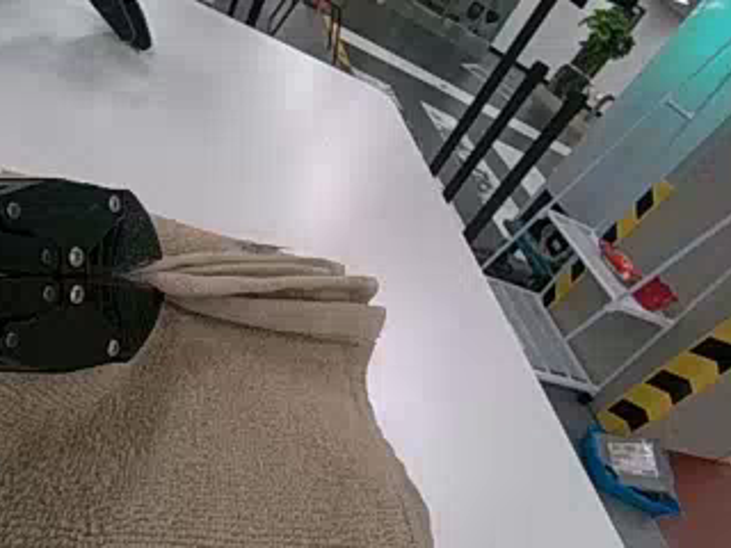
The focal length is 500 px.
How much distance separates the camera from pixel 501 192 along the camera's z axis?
2197 mm

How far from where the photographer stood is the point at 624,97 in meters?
2.37

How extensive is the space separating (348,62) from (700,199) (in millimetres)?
3236

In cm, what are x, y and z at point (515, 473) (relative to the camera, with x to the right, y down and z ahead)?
(8.8, 11.9, 30.1)

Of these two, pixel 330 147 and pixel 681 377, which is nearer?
pixel 330 147

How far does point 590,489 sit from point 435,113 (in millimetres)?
4635

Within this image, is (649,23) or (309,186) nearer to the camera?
(309,186)

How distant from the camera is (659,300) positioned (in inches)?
70.35

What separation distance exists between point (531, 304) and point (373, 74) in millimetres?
3078

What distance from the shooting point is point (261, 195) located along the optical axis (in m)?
0.39

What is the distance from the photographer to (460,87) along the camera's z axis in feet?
20.25

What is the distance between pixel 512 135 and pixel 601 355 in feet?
11.62

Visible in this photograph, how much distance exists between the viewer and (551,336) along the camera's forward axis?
2.18 m

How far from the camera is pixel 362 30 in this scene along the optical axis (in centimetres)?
580.3

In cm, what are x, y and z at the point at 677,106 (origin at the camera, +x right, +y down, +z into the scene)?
(125.3, -67.9, 208.1)

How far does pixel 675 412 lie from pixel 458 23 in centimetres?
842.9

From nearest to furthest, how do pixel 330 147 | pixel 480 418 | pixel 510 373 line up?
pixel 480 418 → pixel 510 373 → pixel 330 147

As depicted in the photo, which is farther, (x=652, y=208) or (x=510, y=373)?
(x=652, y=208)

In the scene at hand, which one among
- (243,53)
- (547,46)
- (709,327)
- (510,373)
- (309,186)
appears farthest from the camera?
(547,46)

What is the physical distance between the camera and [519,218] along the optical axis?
2.78 m

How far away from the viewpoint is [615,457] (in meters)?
1.75

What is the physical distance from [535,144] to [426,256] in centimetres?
181.8

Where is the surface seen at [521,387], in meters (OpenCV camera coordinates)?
(0.115, 0.084, 0.376)
